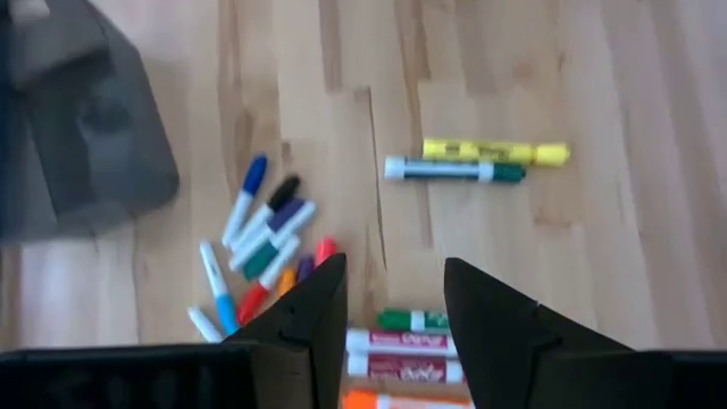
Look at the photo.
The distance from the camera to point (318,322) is 67 mm.
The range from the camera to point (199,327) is 318 mm.
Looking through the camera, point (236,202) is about 335 mm away.
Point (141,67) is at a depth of 351 mm.
